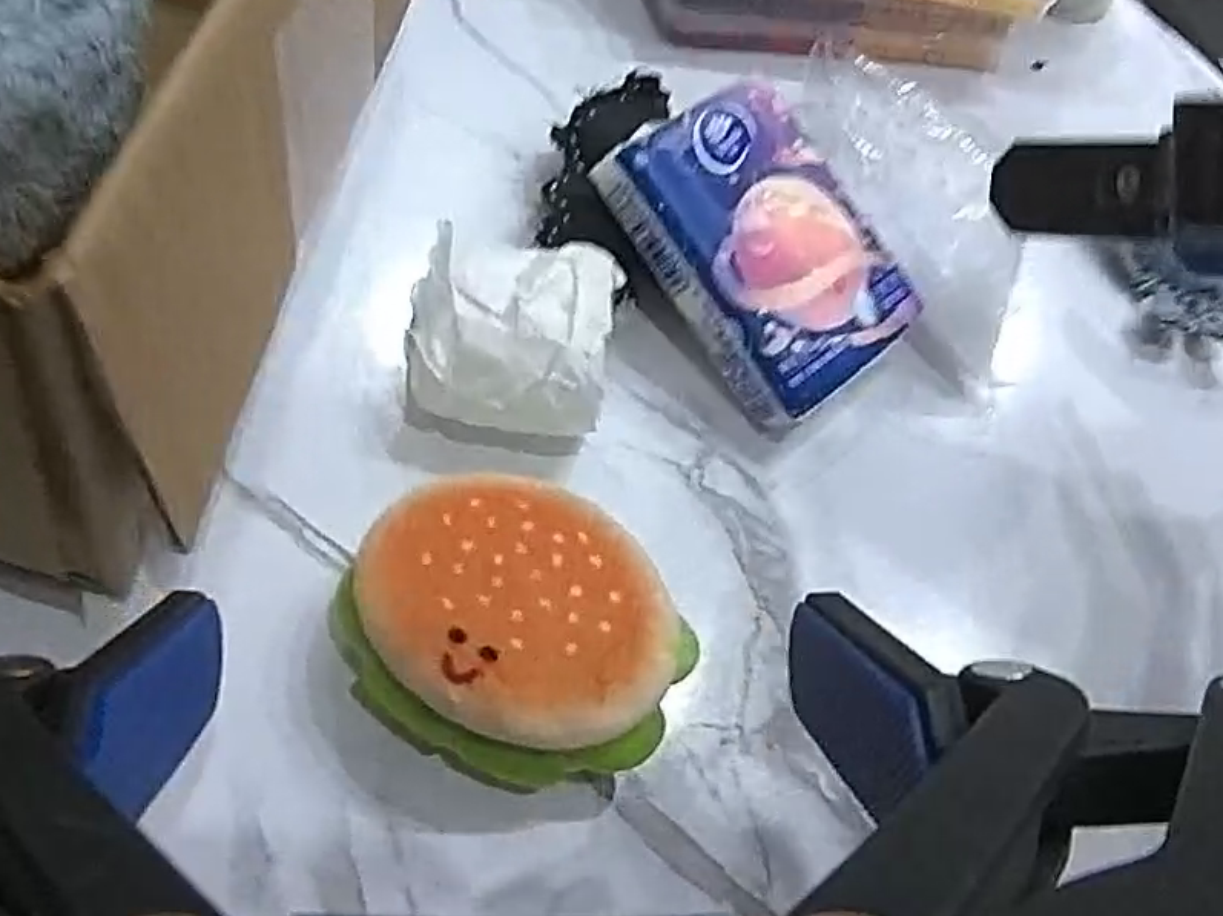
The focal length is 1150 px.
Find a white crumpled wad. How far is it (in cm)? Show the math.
Pixel: (511, 319)
Opposite edges: (408, 324), (605, 354)
Apparent span = sqrt((605 - 408)^2 + (354 - 324)^2) = 199 px
Physical span ≈ 4.2 cm
Depth = focal length * physical span / apparent span = 1150 * 4.2 / 199 = 24.3 cm
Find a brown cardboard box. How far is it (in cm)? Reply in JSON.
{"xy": [31, 298], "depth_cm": 13.4}
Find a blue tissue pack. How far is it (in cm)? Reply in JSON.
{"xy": [758, 252], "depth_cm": 25.3}
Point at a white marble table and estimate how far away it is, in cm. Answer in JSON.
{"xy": [1056, 528], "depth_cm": 25.8}
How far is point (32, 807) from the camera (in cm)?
7.2
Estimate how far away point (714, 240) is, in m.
0.251
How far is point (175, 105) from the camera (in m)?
0.156
